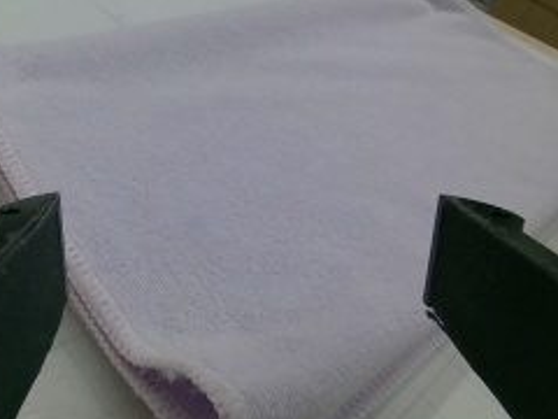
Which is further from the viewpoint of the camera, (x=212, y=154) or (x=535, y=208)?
(x=535, y=208)

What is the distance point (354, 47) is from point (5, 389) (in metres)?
0.272

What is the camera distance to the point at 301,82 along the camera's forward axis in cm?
25.4

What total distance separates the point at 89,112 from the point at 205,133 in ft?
0.154

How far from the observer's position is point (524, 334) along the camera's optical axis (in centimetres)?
8.1

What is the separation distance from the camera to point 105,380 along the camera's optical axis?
0.128 metres

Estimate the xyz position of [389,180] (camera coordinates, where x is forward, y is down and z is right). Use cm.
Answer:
(22.3, -1.2, 4.5)

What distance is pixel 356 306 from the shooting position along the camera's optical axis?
16.4 centimetres

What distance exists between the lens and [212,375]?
0.332 feet

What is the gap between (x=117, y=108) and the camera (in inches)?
7.68

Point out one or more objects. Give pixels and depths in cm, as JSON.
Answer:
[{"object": "towel", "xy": [287, 119], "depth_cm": 22.9}]

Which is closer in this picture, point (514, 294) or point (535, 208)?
point (514, 294)

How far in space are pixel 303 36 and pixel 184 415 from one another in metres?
0.230

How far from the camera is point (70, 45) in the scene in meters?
0.204

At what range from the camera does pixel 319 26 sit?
0.972 ft

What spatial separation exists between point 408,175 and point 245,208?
0.272ft

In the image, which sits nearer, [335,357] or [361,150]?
[335,357]

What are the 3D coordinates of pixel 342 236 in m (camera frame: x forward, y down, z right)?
(0.189, 0.010, 0.022)
